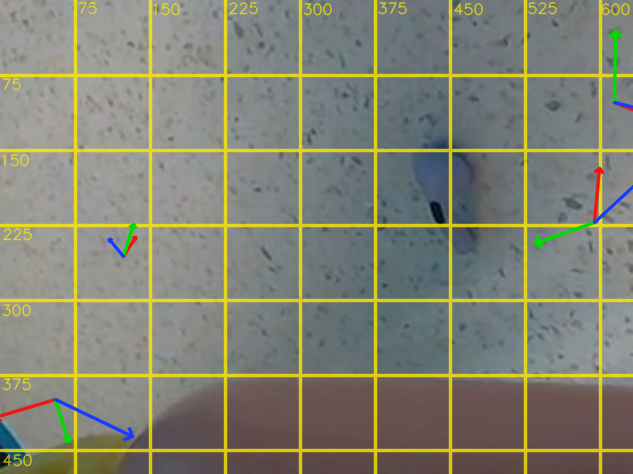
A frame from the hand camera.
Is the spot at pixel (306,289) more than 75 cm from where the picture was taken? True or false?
False
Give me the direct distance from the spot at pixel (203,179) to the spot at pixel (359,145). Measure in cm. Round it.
Around 9 cm
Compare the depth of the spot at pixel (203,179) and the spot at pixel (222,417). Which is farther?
The spot at pixel (203,179)
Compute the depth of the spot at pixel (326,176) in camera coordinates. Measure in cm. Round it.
Around 29 cm
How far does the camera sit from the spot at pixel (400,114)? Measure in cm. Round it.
Around 26 cm
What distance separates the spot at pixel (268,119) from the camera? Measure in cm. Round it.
Around 30 cm
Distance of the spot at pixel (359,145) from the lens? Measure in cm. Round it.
Around 27 cm
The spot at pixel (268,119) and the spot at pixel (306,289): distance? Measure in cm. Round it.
Around 7 cm
